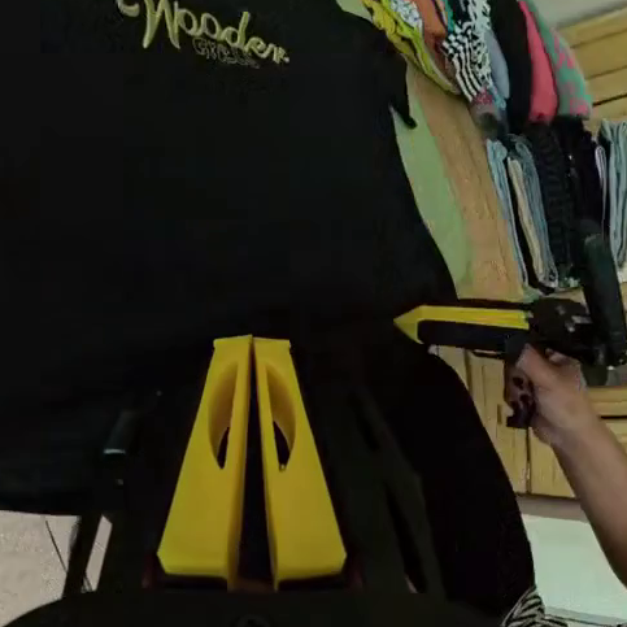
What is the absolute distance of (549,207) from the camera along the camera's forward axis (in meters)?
0.801

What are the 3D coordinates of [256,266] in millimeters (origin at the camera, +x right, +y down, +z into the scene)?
(-40, -34, 260)

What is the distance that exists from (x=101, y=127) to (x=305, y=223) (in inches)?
6.78

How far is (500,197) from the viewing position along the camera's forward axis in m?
0.873

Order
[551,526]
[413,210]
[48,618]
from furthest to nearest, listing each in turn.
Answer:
[551,526], [413,210], [48,618]

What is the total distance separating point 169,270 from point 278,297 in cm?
8.5

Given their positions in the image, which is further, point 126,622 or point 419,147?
point 419,147

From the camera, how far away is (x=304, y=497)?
70 mm

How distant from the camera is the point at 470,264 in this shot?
578 mm

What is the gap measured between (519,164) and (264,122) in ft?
2.728

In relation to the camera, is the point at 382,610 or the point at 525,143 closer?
the point at 382,610

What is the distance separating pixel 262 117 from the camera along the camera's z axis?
294 millimetres

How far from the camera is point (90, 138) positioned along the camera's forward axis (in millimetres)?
186

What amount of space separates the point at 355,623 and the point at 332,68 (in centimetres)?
48.4

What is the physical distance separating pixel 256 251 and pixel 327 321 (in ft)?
0.263

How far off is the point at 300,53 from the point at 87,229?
0.321 m

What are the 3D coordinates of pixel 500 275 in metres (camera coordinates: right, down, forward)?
(0.382, -0.083, 0.705)

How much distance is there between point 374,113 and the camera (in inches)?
16.55

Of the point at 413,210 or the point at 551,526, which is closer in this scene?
the point at 413,210

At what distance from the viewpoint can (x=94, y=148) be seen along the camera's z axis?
18.7cm

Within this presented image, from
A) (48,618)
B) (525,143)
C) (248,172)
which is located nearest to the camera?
(48,618)

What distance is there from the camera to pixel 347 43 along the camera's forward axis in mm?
421

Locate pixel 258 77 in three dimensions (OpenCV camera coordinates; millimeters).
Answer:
(-43, -221, 303)
